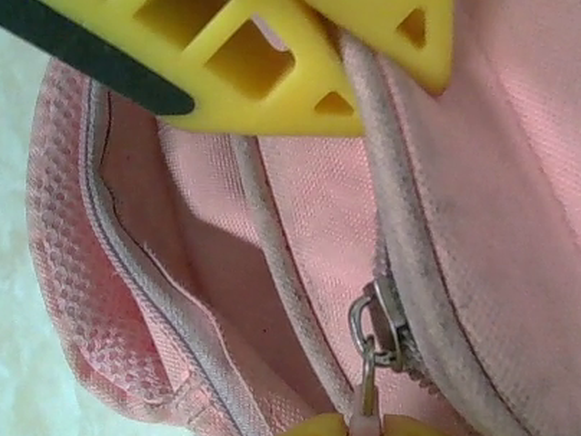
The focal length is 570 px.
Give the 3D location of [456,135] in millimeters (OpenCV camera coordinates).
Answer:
(24, -12, 79)

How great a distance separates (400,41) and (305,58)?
1.3cm

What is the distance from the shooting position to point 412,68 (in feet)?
0.26

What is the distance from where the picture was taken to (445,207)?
7.3 centimetres

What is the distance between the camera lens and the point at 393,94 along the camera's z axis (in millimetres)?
77

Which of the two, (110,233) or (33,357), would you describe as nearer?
(110,233)

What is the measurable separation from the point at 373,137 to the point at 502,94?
0.03 metres

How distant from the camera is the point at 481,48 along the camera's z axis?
8.8 cm

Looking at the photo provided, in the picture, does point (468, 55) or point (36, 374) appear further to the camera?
point (36, 374)

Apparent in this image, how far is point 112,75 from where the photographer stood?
3.04 inches

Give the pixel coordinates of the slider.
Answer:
(381, 318)

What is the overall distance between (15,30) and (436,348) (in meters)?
0.06

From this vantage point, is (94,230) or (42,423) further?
(42,423)

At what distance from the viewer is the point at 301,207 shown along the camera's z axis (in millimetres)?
115

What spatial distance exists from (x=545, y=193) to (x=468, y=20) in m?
0.03

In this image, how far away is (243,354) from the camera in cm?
11.4

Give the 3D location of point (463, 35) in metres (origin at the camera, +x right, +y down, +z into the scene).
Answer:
(0.028, -0.029, 0.088)

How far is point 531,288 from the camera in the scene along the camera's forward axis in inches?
2.96
